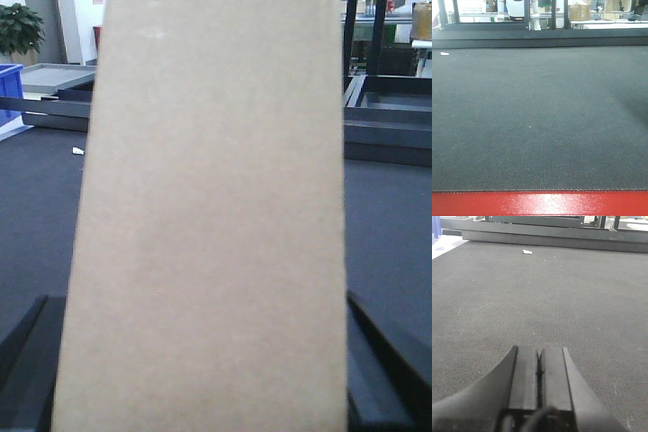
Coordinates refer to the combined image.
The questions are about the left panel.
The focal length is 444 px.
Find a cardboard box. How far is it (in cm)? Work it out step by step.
Position in the image: (207, 224)
Edge pixels: (78, 216), (344, 216)
Size in pixels = 344 - 78 = 266 px
Physical size ≈ 4.9 cm
Depth = focal length · physical size / size in pixels = 444 · 4.9 / 266 = 8.2 cm
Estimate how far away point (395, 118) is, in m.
1.124
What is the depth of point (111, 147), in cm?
8.5
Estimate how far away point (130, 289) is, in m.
0.081
